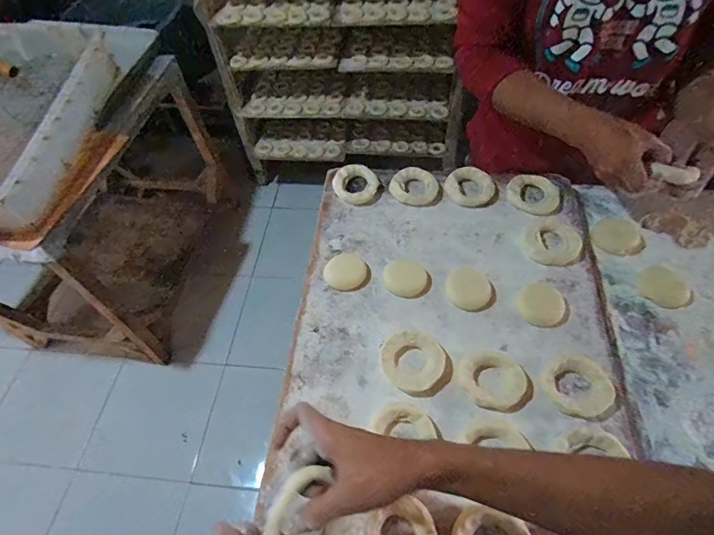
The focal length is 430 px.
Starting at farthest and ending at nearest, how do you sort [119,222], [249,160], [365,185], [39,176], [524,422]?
[249,160] → [119,222] → [39,176] → [365,185] → [524,422]

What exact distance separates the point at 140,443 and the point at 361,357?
1.230 meters

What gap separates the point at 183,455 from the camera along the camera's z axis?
141.3 centimetres

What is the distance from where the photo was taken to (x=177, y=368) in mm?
1602

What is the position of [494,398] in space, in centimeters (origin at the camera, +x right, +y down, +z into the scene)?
(16.9, 16.0, 52.0)

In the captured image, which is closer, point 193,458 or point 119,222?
point 193,458

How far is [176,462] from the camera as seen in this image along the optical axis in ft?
4.587

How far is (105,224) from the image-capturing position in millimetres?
1795

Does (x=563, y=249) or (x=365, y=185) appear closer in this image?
(x=563, y=249)

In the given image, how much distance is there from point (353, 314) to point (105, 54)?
1.296m

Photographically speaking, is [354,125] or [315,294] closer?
[315,294]

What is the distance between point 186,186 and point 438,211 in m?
1.578

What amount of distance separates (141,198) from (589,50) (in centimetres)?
178.2

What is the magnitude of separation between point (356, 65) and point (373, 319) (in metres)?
1.440

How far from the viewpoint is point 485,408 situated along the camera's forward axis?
51.9 centimetres

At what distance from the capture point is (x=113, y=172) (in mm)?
1795

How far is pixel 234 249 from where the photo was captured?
76.08 inches

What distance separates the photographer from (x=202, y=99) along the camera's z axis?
1.969 meters

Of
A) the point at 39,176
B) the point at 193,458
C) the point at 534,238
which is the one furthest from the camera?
the point at 193,458

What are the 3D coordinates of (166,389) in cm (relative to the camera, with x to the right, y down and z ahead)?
(-70.0, 44.7, 156.2)

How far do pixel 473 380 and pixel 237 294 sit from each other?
1429 millimetres

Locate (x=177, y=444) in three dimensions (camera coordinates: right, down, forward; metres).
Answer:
(-0.605, 0.597, 1.433)

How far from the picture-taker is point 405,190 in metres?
0.736
